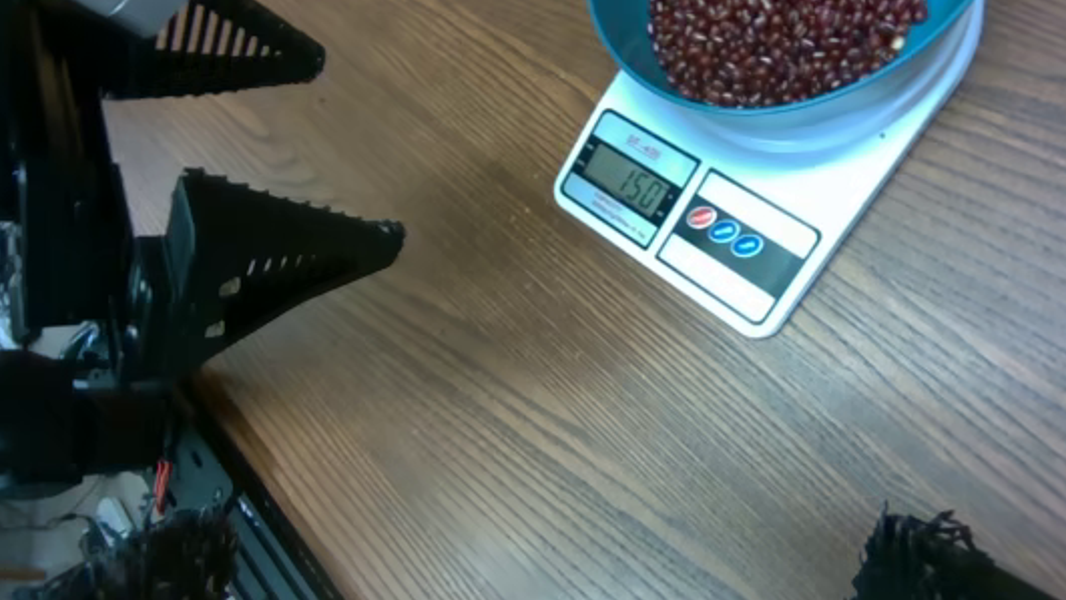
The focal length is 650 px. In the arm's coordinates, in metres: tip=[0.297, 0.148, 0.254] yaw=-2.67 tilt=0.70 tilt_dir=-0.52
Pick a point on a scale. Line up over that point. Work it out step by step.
Scale: pixel (729, 197)
Spot straight below the gripper: (771, 441)
Offset right in the image ≈ -0.013 m
Offset up in the image ≈ 0.124 m
Image right, in the arm's axes = (cos(yaw), sin(yaw)) = (cos(-2.67), sin(-2.67)) = (-0.891, -0.454)
Image up, in the arm's axes = (-sin(yaw), cos(yaw)) = (0.454, -0.891)
Move = offset right × image right + offset up × image up = -0.013 × (-0.891, -0.454) + 0.124 × (0.454, -0.891) = (0.068, -0.105) m
New position = tip + move = (0.297, 0.148) + (0.068, -0.105) = (0.365, 0.043) m
Length of the move = √(0.068² + (-0.105)²) = 0.125 m
Already lined up (within 0.02 m)? 0.125 ≥ 0.02, so no
